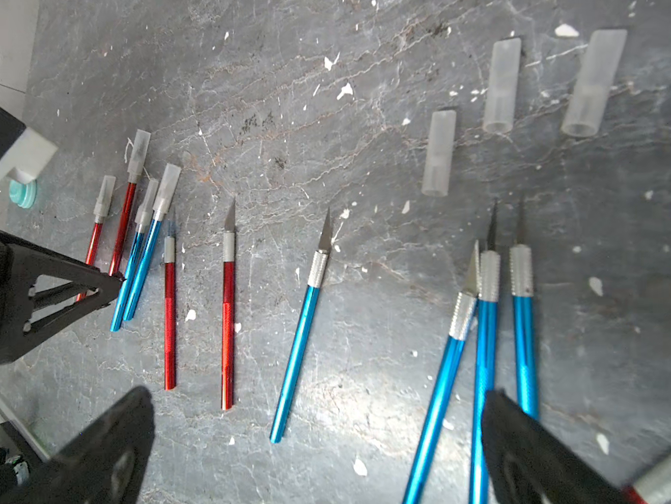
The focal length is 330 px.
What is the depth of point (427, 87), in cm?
18.1
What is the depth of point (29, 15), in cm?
58.4
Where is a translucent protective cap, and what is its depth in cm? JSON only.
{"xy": [438, 164], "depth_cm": 16.3}
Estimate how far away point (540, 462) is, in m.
0.070
